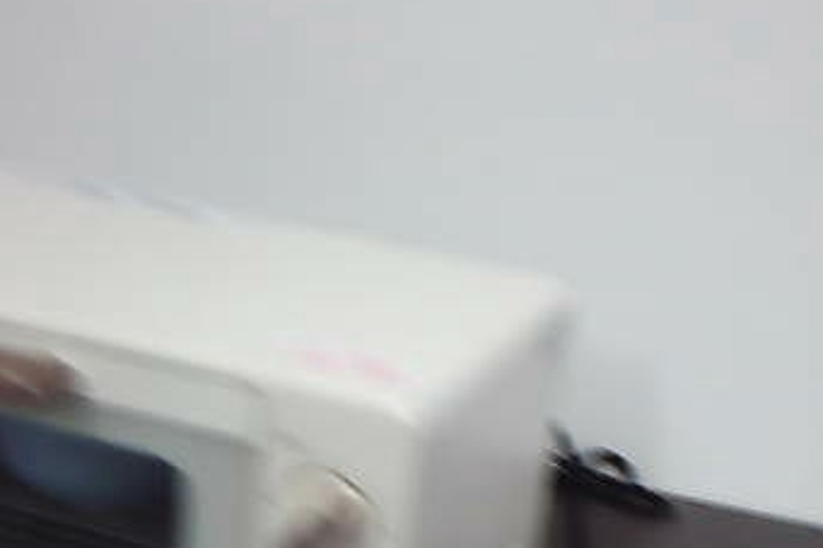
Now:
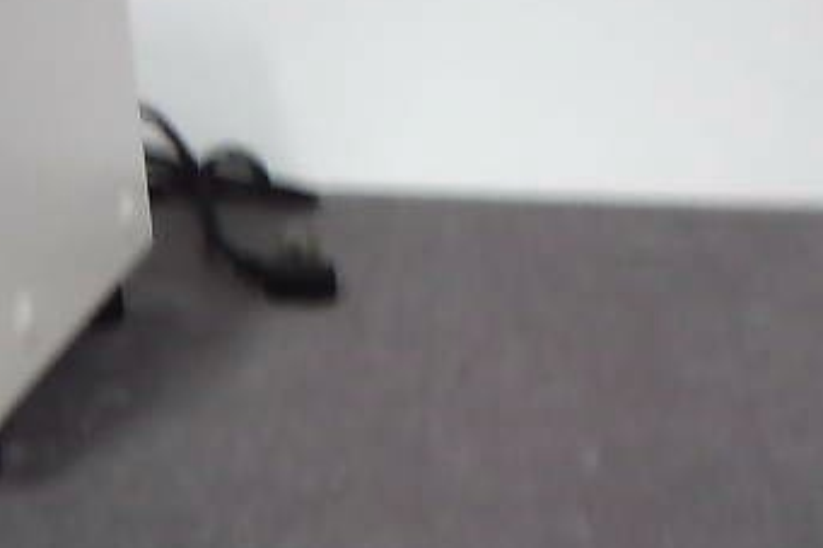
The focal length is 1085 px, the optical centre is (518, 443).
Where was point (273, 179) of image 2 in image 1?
[638, 480]
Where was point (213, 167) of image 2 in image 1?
[589, 463]
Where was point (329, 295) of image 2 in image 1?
out of view
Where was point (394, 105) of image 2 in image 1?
[758, 437]
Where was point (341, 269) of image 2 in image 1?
out of view
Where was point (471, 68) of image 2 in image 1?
out of view
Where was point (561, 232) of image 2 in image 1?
out of view
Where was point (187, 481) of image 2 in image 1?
out of view
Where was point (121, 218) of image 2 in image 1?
out of view
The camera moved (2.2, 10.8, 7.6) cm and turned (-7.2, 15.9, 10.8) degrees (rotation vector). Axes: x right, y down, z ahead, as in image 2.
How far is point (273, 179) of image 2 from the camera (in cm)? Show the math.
Same point in image 1: (638, 480)
Lens distortion: small
With the camera's turn undone = (638, 480) rotated by (7.2, -15.9, -10.8) degrees = (328, 348)
Disparity in y = 348 - 179 = 169 px
Pixels from centre = 348 - 443 = -95 px
Depth = (focal length · move down - pixels from centre · move ahead) / disparity = (1085 · 10.8 - (-95) · 7.6) / 169 = (11718 - (-722)) / 169 = 12440 / 169 = 73.6 cm
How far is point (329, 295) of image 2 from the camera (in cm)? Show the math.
Same point in image 1: out of view, so can't triangulate
Depth by eye ≈ 56.9 cm
